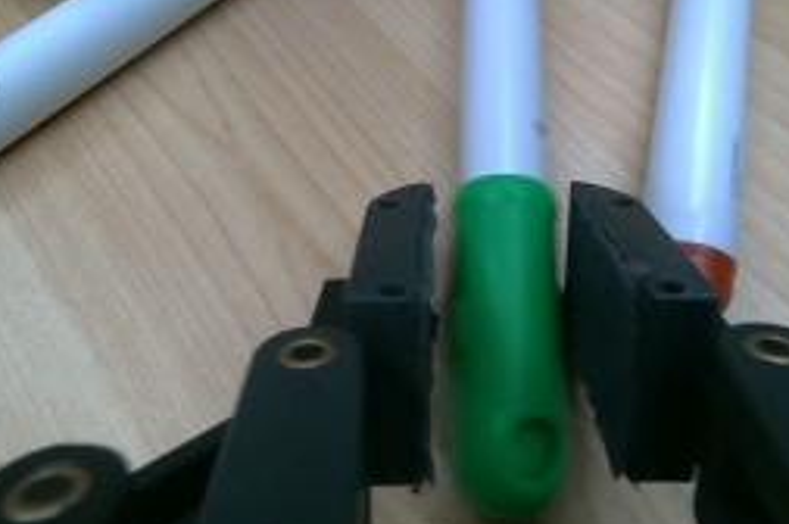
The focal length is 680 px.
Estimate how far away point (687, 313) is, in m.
0.066
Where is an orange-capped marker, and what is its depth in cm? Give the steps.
Position in the image: (703, 54)
Opposite edges: (664, 58), (745, 64)
Size in pixels = √((745 − 664)² + (64 − 58)²) = 81 px
True size ≈ 1.4 cm
Distance = focal length × true size ÷ size in pixels = 680 × 1.4 ÷ 81 = 11.8 cm
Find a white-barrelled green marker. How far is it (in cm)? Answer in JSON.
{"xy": [500, 335], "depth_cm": 8.0}
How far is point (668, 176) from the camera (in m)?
0.112
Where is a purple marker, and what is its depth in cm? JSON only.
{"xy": [91, 20], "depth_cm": 12.3}
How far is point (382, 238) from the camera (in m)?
0.079
